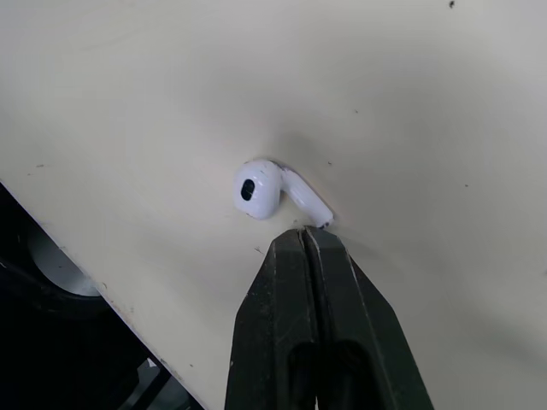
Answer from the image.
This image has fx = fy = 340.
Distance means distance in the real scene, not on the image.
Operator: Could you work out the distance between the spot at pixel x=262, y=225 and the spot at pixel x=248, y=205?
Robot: 0.014 meters
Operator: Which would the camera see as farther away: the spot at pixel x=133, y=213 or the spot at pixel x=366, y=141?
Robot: the spot at pixel x=133, y=213
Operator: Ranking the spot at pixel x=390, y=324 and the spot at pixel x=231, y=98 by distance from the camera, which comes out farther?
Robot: the spot at pixel x=231, y=98
